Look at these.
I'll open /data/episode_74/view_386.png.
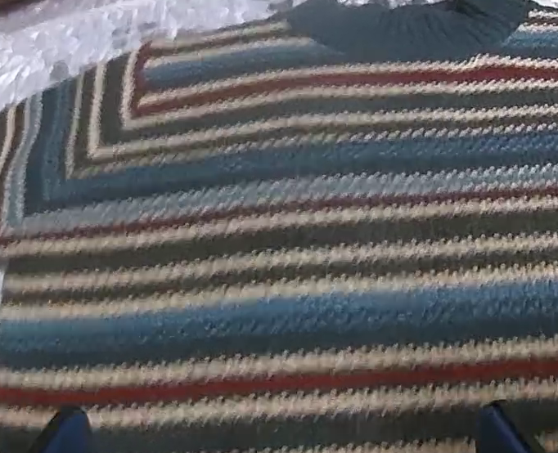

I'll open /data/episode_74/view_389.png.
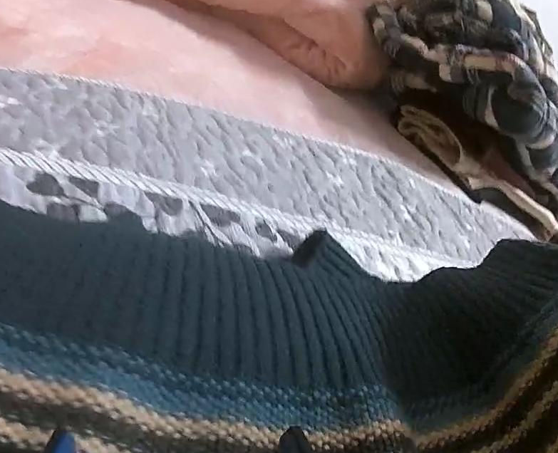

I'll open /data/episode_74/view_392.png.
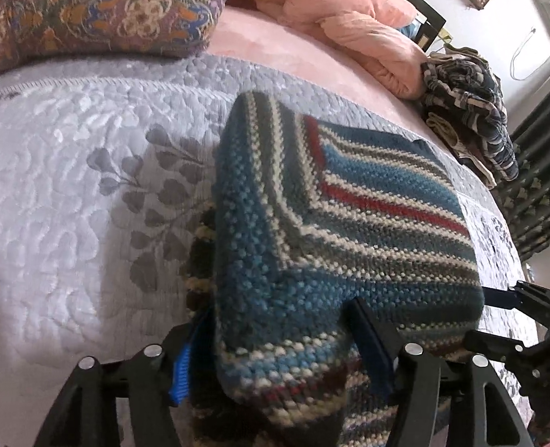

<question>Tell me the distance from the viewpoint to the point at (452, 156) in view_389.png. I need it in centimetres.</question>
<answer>63.3</answer>
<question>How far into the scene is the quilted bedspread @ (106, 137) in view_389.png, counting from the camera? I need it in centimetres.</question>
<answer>31.1</answer>
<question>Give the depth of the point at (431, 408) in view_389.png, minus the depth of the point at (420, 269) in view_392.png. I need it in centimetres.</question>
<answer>7.3</answer>
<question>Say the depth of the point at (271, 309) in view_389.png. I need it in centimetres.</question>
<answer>21.0</answer>
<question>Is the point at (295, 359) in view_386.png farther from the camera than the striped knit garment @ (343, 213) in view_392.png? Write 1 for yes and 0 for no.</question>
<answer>1</answer>
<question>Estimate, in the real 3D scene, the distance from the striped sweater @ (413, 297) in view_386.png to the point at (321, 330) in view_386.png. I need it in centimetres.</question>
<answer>4.8</answer>
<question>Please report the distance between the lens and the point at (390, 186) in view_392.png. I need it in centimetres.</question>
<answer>15.9</answer>
